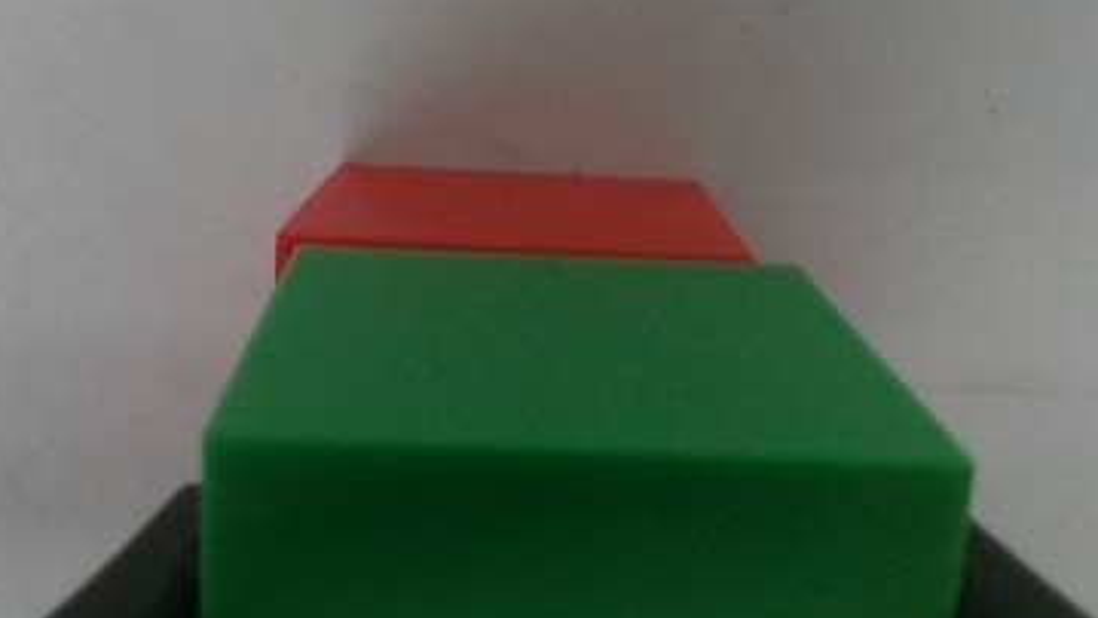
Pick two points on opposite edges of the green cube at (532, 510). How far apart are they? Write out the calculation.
Actual size ≈ 5.5 cm
Edges: (203, 510), (964, 510)
Apparent size = 964 - 203 = 761 px
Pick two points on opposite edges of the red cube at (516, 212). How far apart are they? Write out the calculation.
Actual size ≈ 5.5 cm
Edges: (287, 222), (718, 205)
Apparent size = √((718 - 287)² + (222 - 205)²) = 431 px
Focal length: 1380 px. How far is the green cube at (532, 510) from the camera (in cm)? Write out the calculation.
Distance = focal length × actual size / apparent size = 1380 × 5.5 / 761 = 10.0 cm
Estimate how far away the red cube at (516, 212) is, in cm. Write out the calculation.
Distance = focal length × actual size / apparent size = 1380 × 5.5 / 431 = 17.6 cm
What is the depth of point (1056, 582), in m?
0.195
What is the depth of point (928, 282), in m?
0.189
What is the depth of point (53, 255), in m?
0.192
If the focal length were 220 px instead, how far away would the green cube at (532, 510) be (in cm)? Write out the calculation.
Distance = focal length × actual size / apparent size = 220 × 5.5 / 761 = 1.6 cm
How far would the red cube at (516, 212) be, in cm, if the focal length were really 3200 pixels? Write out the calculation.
Distance = focal length × actual size / apparent size = 3200 × 5.5 / 431 = 40.8 cm
